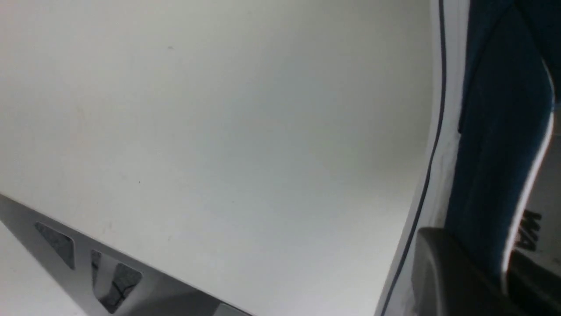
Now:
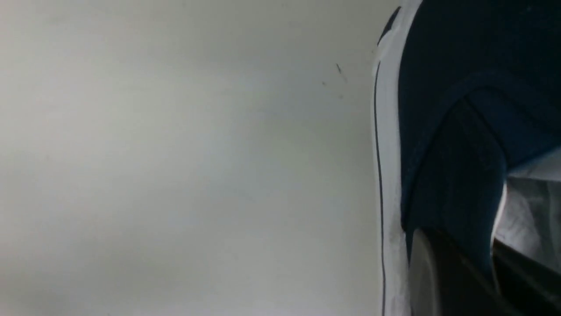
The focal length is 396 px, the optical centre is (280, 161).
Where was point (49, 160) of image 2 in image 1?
out of view
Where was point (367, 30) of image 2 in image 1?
out of view
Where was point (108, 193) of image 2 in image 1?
out of view
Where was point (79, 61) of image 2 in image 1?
out of view
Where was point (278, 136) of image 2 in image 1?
out of view
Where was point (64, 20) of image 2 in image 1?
out of view
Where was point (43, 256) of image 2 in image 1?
out of view
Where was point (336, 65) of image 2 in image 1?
out of view
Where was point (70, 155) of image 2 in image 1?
out of view
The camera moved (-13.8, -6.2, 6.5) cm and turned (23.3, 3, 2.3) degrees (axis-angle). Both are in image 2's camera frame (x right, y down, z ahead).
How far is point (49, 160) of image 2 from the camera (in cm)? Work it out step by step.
Match in image 1: out of view, so can't triangulate
Depth by eye ≈ 28.7 cm
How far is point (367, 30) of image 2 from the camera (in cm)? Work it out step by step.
Match in image 1: out of view, so can't triangulate
Depth by eye ≈ 24.8 cm
